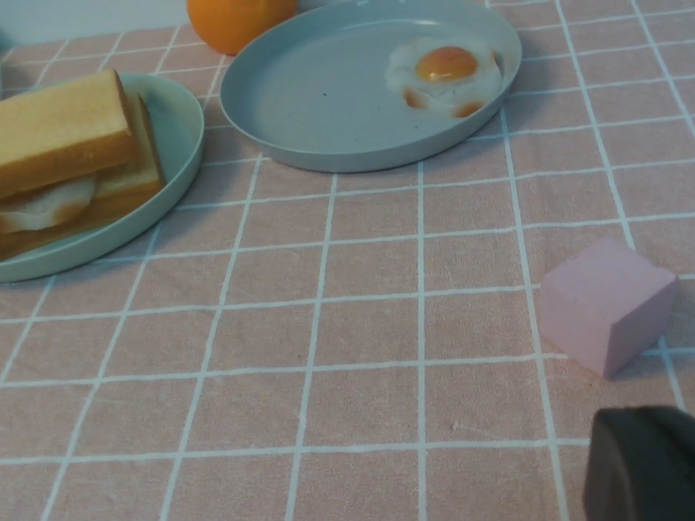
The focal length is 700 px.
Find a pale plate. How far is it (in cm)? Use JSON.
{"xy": [308, 101], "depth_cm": 44.6}
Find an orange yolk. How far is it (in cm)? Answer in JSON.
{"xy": [449, 62], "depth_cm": 43.9}
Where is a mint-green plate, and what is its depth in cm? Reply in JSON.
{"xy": [175, 107], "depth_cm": 44.8}
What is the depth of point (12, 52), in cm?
57.8
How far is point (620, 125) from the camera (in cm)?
38.3
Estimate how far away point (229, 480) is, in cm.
26.7
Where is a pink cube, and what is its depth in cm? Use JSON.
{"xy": [608, 292], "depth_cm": 25.6}
